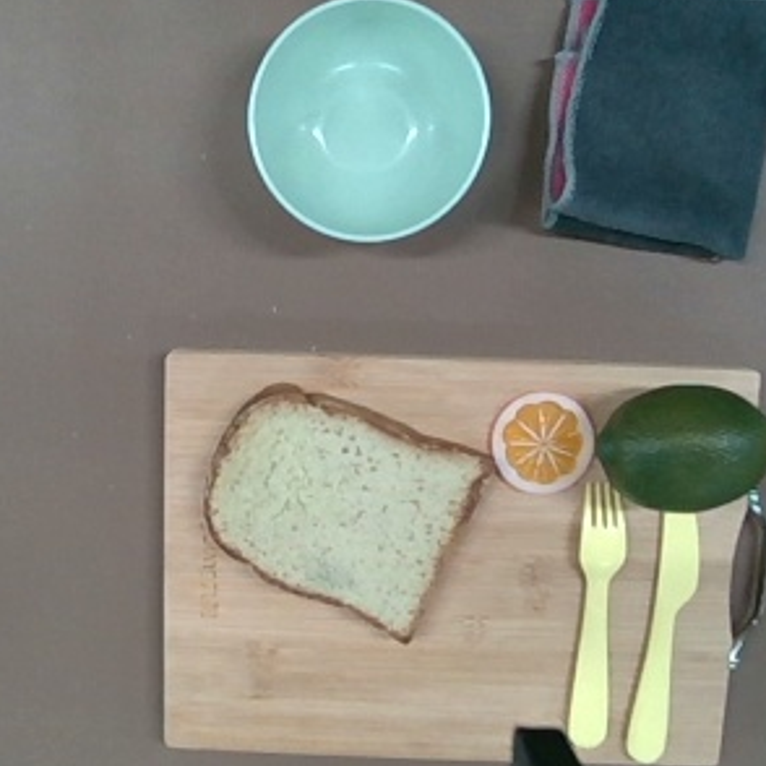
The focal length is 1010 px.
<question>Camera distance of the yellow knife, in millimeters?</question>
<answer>569 mm</answer>
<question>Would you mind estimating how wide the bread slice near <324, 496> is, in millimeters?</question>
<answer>137 mm</answer>
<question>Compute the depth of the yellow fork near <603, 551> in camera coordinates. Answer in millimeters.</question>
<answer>562 mm</answer>
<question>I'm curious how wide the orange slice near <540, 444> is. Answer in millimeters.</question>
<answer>53 mm</answer>
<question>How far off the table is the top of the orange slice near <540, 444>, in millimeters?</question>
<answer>18 mm</answer>
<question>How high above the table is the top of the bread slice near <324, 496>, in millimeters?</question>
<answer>32 mm</answer>
